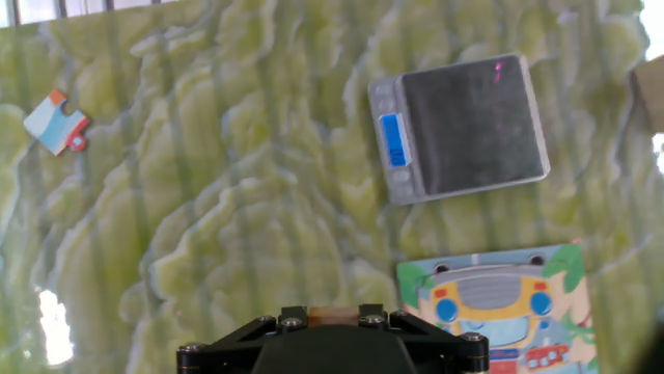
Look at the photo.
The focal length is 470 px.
Relative to the camera, pixel (46, 51) sits at a depth of 39.1 cm.
In the real scene, pixel (645, 348) and pixel (184, 23) are separated by 46.6 cm, point to point.
distance from pixel (603, 18) to pixel (526, 244) is roughly 20.2 cm
Pixel (404, 246) lies at roughly 38.7 cm from the camera.
